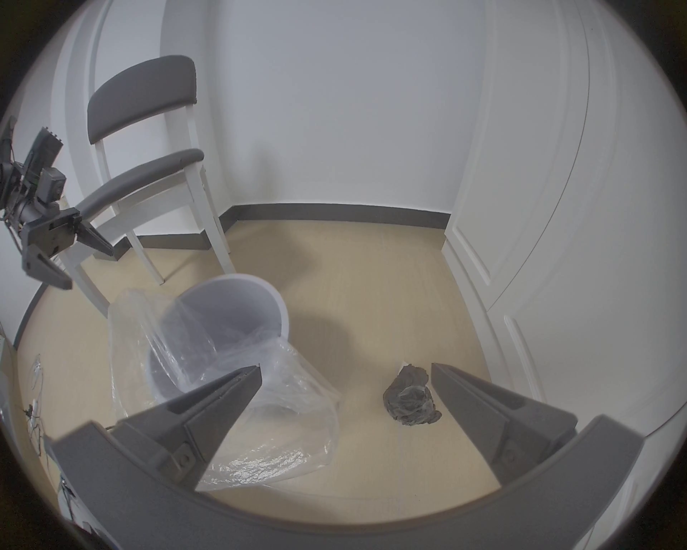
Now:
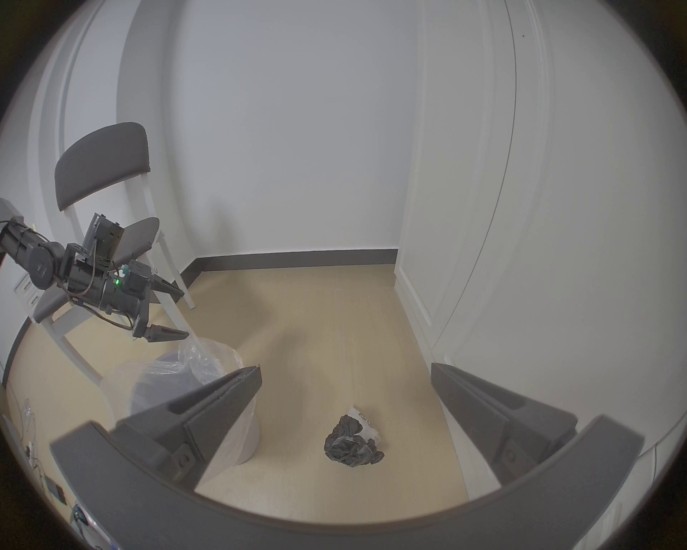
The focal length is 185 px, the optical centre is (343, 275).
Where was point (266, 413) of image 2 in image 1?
[308, 362]
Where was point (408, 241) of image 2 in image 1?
[467, 200]
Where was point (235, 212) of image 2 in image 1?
[280, 158]
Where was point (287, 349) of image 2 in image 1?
[332, 298]
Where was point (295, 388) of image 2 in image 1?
[341, 338]
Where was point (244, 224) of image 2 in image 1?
[289, 171]
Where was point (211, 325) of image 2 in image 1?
[248, 270]
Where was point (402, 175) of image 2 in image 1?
[460, 137]
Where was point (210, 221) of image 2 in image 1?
[253, 166]
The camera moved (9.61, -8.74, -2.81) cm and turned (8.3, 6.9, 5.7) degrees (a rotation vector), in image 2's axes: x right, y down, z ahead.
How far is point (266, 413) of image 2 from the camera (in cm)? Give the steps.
Match in image 1: (308, 362)
Lens distortion: too large to triangulate
Estimated depth ≈ 40.0 cm
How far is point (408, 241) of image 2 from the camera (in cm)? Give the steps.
Match in image 1: (467, 200)
Lens distortion: too large to triangulate
Estimated depth ≈ 62.9 cm
